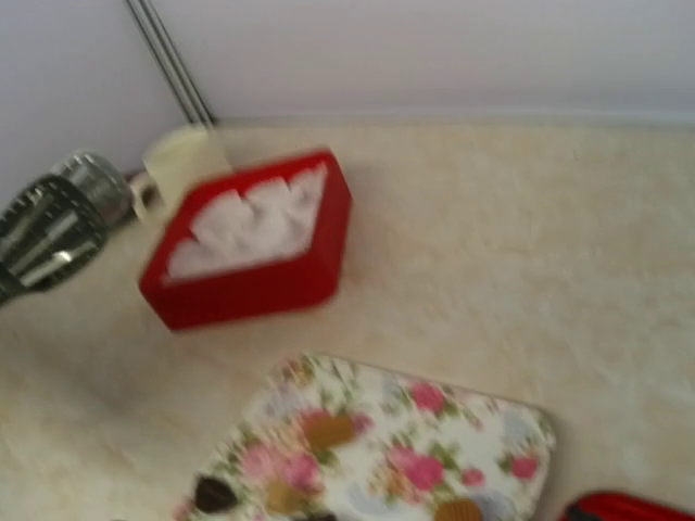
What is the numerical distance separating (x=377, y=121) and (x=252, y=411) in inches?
18.21

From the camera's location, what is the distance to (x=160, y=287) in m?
0.48

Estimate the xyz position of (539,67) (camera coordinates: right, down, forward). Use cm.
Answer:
(22.0, -21.6, 58.2)

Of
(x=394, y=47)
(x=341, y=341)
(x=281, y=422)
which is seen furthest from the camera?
(x=394, y=47)

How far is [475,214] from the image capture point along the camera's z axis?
1.659 feet

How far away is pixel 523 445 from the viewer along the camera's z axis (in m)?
0.32

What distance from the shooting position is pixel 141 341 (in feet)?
1.76

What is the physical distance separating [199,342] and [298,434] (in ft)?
0.54

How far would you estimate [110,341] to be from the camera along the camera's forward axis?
0.56 meters

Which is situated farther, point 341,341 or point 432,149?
point 432,149

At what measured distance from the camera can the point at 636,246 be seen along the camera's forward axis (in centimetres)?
40.5

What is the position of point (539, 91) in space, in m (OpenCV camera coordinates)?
(0.227, -0.195, 0.602)

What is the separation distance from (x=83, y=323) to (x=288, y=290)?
0.29 metres

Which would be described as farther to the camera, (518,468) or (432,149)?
(432,149)

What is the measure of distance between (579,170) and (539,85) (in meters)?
0.15

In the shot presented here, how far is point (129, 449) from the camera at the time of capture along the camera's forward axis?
1.401 ft

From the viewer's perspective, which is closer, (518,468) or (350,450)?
(518,468)

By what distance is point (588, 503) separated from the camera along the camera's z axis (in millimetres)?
271

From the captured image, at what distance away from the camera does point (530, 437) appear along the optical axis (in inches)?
12.49

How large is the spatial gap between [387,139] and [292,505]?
47.6 centimetres

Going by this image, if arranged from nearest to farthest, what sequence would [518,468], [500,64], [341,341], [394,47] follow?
[518,468] → [341,341] → [500,64] → [394,47]

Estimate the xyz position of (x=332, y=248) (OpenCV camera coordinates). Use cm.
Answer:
(-0.8, -1.2, 50.1)

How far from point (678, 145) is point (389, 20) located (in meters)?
0.37
